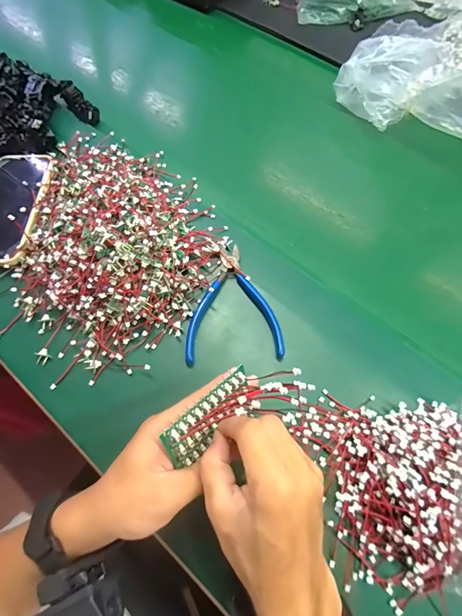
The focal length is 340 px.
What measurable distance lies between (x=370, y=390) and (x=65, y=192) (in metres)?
0.420

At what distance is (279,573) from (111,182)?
403mm

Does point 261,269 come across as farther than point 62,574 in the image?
Yes

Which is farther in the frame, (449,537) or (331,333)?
(331,333)

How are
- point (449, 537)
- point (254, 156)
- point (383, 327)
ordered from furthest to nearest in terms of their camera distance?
point (254, 156)
point (383, 327)
point (449, 537)

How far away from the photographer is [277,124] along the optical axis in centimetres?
80.7

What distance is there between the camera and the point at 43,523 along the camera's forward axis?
24.9cm

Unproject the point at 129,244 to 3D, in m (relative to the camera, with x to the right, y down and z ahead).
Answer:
(-0.109, -0.068, 0.364)

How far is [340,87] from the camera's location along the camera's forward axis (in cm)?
53.1

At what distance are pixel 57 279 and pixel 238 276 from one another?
196 millimetres

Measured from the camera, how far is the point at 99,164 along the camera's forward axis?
1.409 feet

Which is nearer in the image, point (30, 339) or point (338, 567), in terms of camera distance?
point (338, 567)

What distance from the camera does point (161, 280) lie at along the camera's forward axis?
36.0 centimetres

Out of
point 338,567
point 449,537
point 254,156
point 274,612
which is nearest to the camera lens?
point 274,612

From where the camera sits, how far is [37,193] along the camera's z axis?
0.428 m

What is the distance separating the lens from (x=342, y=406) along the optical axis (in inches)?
13.13

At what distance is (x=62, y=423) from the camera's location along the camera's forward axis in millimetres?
336

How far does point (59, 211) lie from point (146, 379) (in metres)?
0.229

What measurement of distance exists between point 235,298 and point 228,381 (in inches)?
5.44

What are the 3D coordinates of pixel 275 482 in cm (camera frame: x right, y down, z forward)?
(2.6, 10.3, 20.1)

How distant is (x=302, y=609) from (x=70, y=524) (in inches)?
6.50

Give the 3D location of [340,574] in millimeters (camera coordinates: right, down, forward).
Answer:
(90, 219, 279)

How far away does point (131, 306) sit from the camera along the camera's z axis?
35.5 centimetres
